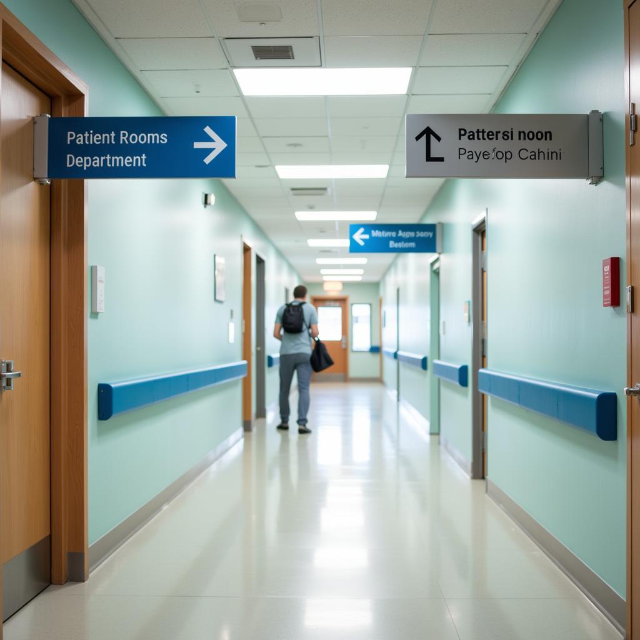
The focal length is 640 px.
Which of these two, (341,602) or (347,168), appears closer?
(341,602)

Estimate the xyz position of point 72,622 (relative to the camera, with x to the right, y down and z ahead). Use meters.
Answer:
(-1.01, 1.24, 2.61)

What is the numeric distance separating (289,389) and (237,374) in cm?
106

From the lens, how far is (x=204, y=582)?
121 inches

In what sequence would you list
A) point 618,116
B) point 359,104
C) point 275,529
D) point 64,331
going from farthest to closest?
1. point 359,104
2. point 275,529
3. point 64,331
4. point 618,116

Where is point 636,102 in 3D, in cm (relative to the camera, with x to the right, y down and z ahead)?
(120, -82, 241)

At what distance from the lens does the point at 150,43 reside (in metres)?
3.67

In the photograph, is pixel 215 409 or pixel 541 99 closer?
pixel 541 99

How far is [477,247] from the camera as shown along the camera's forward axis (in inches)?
218

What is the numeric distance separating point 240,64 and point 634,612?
353 cm

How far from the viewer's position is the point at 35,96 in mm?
2947

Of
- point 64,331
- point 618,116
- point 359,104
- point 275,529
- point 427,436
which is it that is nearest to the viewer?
point 618,116

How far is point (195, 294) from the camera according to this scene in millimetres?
5574

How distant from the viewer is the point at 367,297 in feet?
63.9

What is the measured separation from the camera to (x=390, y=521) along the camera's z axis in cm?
410

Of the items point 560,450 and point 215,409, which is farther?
point 215,409

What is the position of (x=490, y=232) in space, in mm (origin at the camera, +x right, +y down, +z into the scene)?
(1296, -668, 4855)

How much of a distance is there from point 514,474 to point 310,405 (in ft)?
25.3

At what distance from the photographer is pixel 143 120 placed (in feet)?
9.38

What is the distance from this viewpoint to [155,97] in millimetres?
4555

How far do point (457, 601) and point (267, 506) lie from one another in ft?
6.22

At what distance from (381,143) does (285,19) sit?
7.50 feet

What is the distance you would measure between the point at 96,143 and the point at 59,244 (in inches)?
21.6
